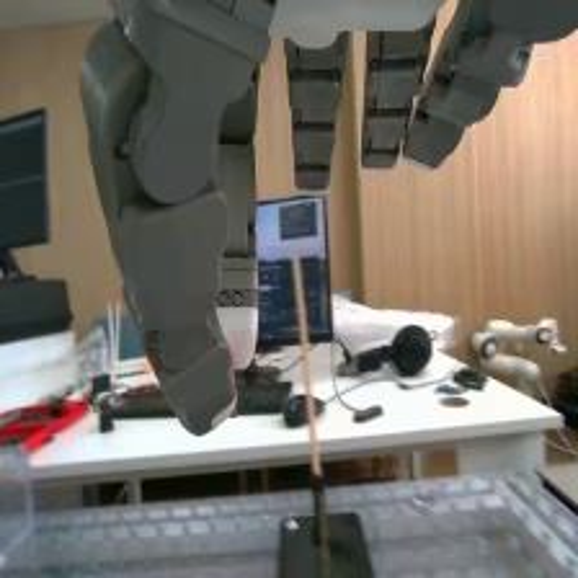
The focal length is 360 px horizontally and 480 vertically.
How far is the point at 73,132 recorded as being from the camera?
2501 millimetres

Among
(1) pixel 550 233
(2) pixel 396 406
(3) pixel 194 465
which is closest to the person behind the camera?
(3) pixel 194 465

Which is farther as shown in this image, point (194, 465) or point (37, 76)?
point (37, 76)

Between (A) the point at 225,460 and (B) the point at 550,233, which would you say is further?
(B) the point at 550,233

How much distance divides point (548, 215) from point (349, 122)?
1.399 meters

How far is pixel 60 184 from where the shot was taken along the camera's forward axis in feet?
8.745

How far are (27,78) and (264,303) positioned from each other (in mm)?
2510

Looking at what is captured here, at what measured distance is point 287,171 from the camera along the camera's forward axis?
2.710m

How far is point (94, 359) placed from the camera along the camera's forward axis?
3.734 ft

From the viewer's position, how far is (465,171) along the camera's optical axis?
2384 mm

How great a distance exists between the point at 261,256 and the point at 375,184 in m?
1.662

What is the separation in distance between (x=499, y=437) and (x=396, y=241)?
1.870m

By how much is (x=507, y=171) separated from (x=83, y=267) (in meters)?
3.058

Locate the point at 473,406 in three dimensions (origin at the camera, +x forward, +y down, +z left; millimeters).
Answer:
(792, 202, -408)

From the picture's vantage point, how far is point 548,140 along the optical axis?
2.304 m

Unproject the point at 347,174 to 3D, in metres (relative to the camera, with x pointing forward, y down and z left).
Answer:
(2.583, -0.625, -0.396)

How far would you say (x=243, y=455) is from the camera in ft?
2.434

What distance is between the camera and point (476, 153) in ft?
7.747

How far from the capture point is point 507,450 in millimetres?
712

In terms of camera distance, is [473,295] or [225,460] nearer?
[225,460]

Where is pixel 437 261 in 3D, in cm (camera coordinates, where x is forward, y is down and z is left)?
(241.6, -13.3, -99.0)

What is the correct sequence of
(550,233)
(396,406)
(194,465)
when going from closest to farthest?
1. (194,465)
2. (396,406)
3. (550,233)

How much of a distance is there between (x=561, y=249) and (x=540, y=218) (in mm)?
195
